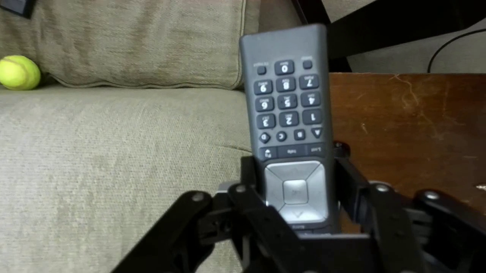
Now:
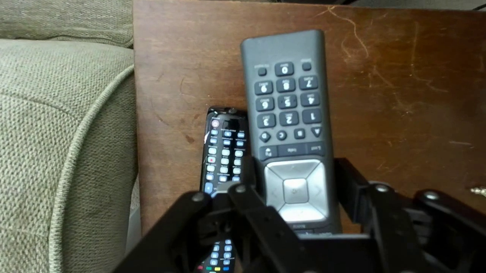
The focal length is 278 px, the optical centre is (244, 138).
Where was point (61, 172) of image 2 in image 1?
hidden
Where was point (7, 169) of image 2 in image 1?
hidden
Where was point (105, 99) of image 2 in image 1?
hidden
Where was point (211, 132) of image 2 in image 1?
hidden
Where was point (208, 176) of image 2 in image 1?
hidden
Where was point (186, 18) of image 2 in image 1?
hidden
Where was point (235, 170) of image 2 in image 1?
hidden
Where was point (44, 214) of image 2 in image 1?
hidden
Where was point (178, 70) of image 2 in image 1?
hidden
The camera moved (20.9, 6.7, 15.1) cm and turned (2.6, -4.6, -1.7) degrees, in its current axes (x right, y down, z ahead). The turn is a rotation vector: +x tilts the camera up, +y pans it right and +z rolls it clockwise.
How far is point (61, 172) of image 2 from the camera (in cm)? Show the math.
Same point in image 1: hidden, so can't triangulate
Depth ~ 22.2 cm
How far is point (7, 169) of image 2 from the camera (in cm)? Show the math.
Same point in image 1: hidden, so can't triangulate
Depth ~ 20.6 cm
